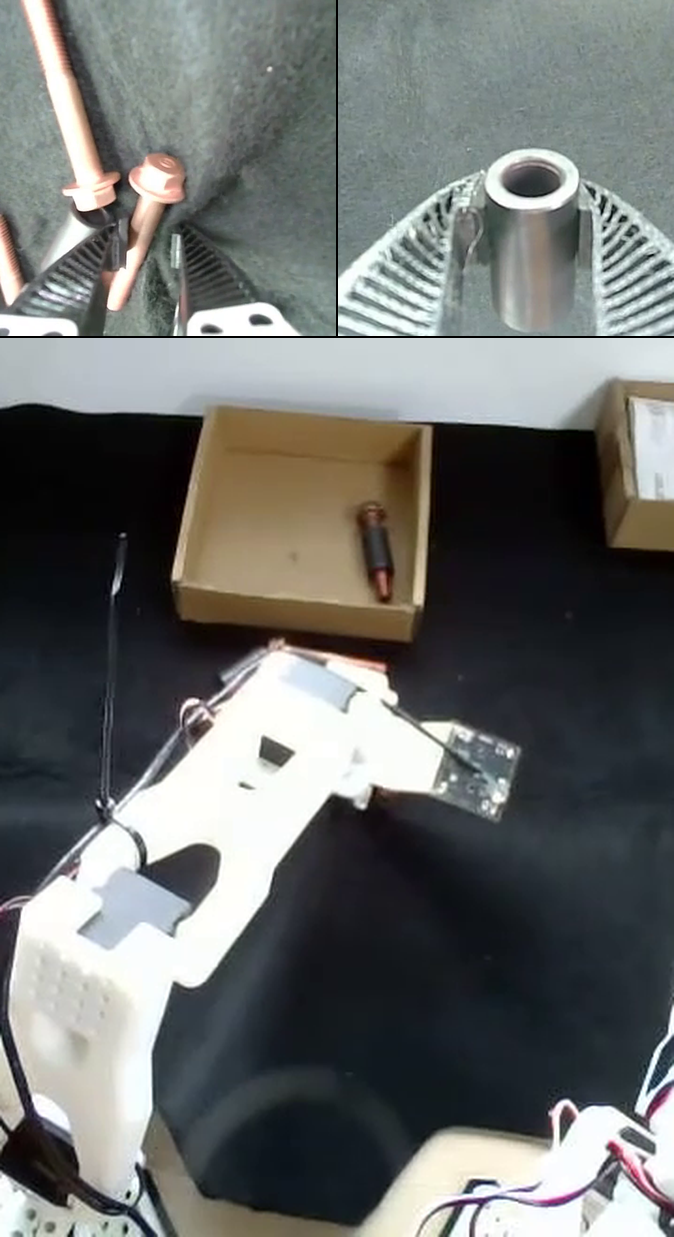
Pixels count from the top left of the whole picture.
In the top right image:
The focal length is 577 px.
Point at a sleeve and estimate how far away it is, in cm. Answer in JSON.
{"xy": [532, 253], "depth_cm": 12.3}
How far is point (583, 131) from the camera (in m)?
0.299
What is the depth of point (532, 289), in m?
0.129
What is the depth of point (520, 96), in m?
0.295
